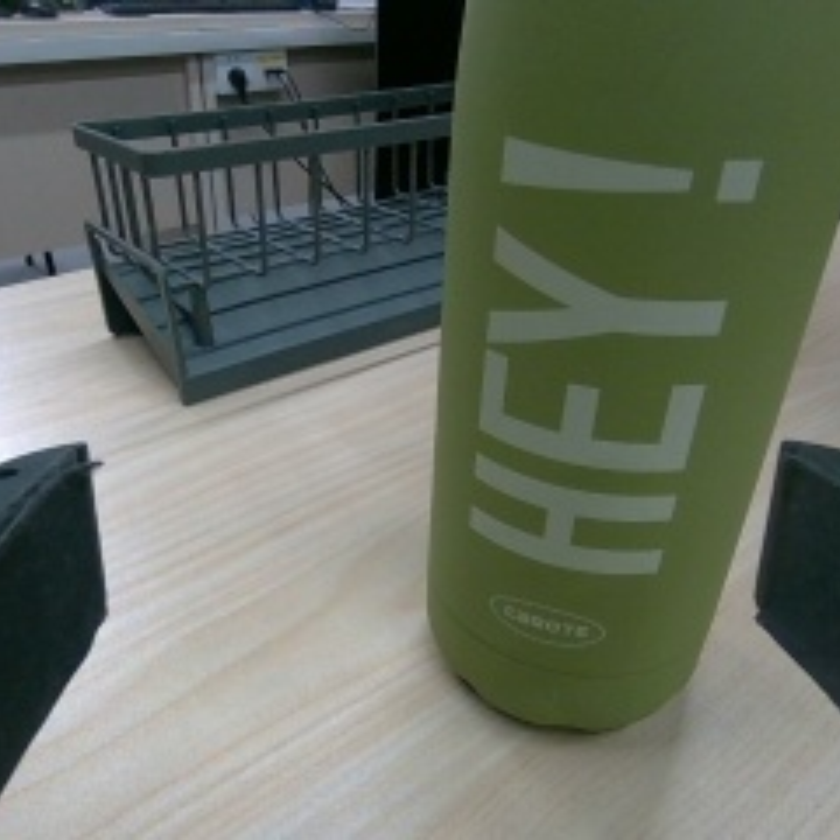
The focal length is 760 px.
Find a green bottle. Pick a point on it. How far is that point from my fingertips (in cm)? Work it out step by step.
Where the fingertips would meet: pixel (435, 470), depth: about 11.4 cm
Green bottle: pixel (645, 351), depth: about 12.4 cm
Ahead = object depth - fingertip depth = 12.4 - 11.4 = 1.0 cm
Right of the fingertips: about 3.5 cm
Down from the fingertips: about -1.9 cm
Total distance = sqrt(ahead^2 + right^2 + down^2) = sqrt(1.0^2 + 3.5^2 + (-1.9)^2) = 4.1 cm
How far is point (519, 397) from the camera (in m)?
0.14
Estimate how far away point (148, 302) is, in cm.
34.0
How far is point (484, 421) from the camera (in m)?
0.15
